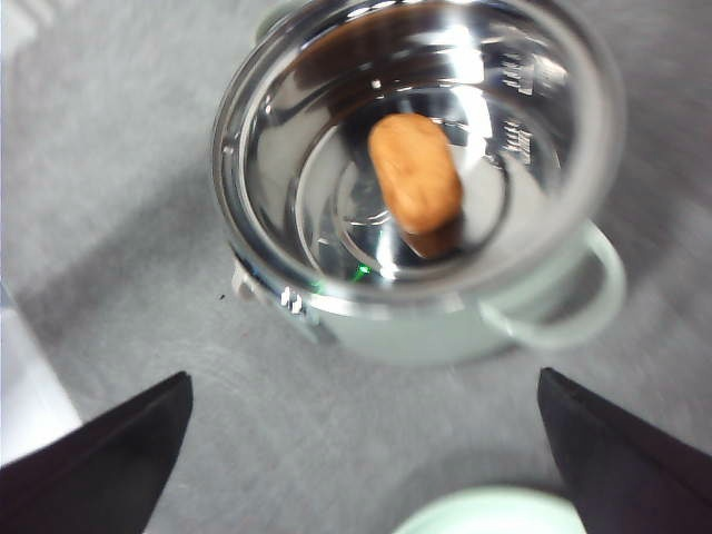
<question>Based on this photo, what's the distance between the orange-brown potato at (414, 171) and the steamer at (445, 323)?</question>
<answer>Roughly 10.8 centimetres.</answer>
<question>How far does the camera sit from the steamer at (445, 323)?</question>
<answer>Its depth is about 25.7 centimetres.</answer>
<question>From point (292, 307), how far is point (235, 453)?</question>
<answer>My estimate is 16.0 centimetres.</answer>
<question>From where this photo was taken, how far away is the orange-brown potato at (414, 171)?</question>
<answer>Roughly 31.8 centimetres.</answer>
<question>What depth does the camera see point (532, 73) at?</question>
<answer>Roughly 31.5 centimetres from the viewpoint.</answer>
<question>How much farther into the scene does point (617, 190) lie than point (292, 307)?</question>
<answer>by 9.9 centimetres</answer>
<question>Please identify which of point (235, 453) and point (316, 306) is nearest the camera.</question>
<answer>Point (316, 306) sits closer.</answer>
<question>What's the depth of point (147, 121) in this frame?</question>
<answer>Point (147, 121) sits about 53.2 centimetres away.</answer>
